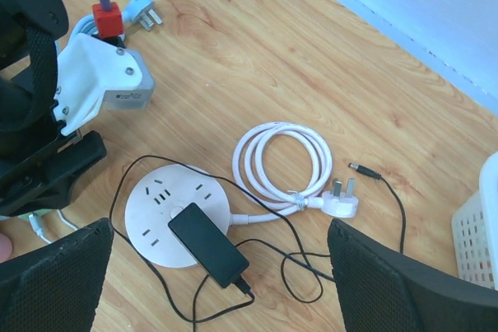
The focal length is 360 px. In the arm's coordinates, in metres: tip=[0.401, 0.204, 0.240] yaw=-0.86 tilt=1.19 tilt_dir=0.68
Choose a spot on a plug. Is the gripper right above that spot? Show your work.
Plug: at (337, 204)
Spot straight below the gripper: (213, 260)
Offset right in the image ≈ 0.121 m
Offset up in the image ≈ 0.058 m
Image right, in the arm's axes = (cos(yaw), sin(yaw)) = (cos(-0.86), sin(-0.86)) = (0.652, -0.758)
Image up, in the arm's axes = (-sin(yaw), cos(yaw)) = (0.758, 0.652)
Move = offset right × image right + offset up × image up = 0.121 × (0.652, -0.758) + 0.058 × (0.758, 0.652) = (0.123, -0.054) m
Target = tip + move = (0.401, 0.204) + (0.123, -0.054) = (0.524, 0.150) m
Length of the move = √(0.123² + (-0.054)²) = 0.134 m
Lined up (within 0.02 m)? 0.134 ≥ 0.02, so no
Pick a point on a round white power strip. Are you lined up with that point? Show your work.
Round white power strip: at (172, 188)
Spot straight below the gripper: (213, 260)
Offset right in the image ≈ -0.041 m
Offset up in the image ≈ 0.074 m
Image right, in the arm's axes = (cos(yaw), sin(yaw)) = (cos(-0.86), sin(-0.86)) = (0.652, -0.758)
Image up, in the arm's axes = (-sin(yaw), cos(yaw)) = (0.758, 0.652)
Move = offset right × image right + offset up × image up = -0.041 × (0.652, -0.758) + 0.074 × (0.758, 0.652) = (0.029, 0.079) m
Target = tip + move = (0.401, 0.204) + (0.029, 0.079) = (0.430, 0.283) m
Length of the move = √(0.029² + 0.079²) = 0.084 m
Lined up (within 0.02 m)? 0.084 ≥ 0.02, so no
